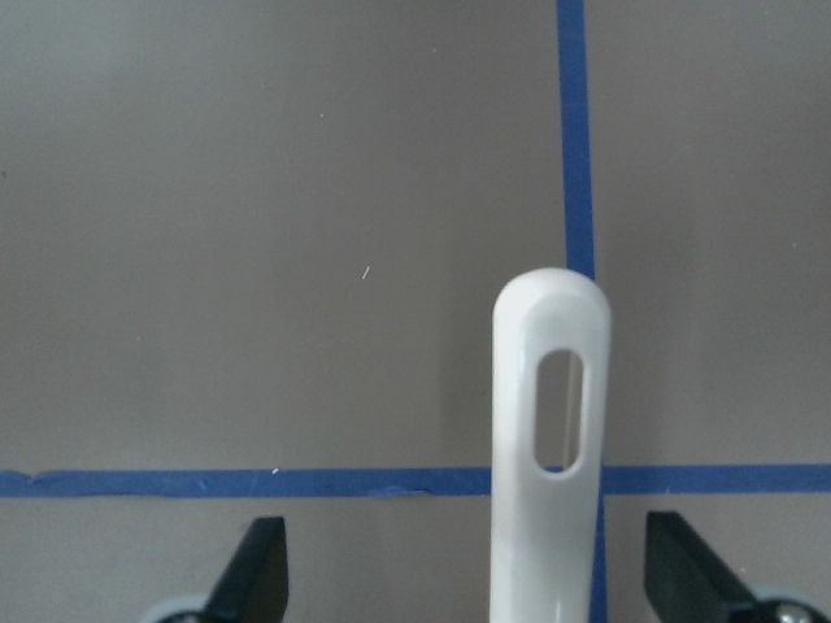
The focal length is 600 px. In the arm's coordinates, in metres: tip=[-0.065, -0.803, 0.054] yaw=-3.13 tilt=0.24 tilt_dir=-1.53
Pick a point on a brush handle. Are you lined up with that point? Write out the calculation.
Brush handle: at (553, 414)
Going straight down, the gripper lands at: (455, 498)
Gap right in the picture ≈ 0.034 m
Gap up in the picture ≈ 0.029 m
Picture right, in the arm's axes = (cos(yaw), sin(yaw)) = (cos(-3.13), sin(-3.13)) = (-1.000, -0.012)
Picture up, in the arm's axes = (-sin(yaw), cos(yaw)) = (0.012, -1.000)
Move = gap right · picture right + gap up · picture up = 0.034 · (-1.000, -0.012) + 0.029 · (0.012, -1.000) = (-0.034, -0.029) m
Goal = tip + move = (-0.065, -0.803) + (-0.034, -0.029) = (-0.099, -0.832) m
Length of the move = √((-0.034)² + (-0.029)²) = 0.045 m
Lined up (within 0.02 m)? 0.045 ≥ 0.02, so no
